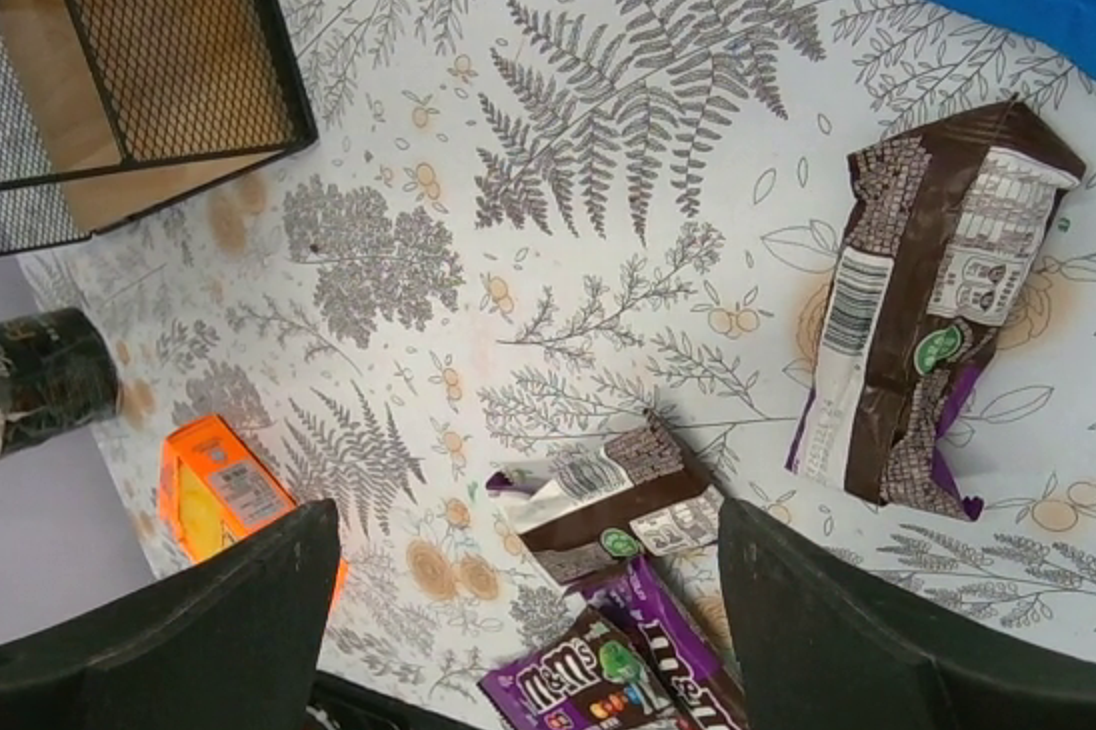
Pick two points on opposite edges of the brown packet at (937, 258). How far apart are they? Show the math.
True size ≈ 11.2 cm
Edges: (864, 498), (984, 106)
Size in pixels = √((984 − 864)² + (498 − 106)²) = 410 px
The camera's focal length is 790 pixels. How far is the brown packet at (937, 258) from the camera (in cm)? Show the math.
Depth = focal length × true size ÷ size in pixels = 790 × 11.2 ÷ 410 = 21.6 cm
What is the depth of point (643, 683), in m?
0.350
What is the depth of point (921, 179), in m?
0.204
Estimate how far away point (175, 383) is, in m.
0.590
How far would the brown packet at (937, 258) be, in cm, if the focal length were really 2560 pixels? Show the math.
Depth = focal length × true size ÷ size in pixels = 2560 × 11.2 ÷ 410 = 69.9 cm
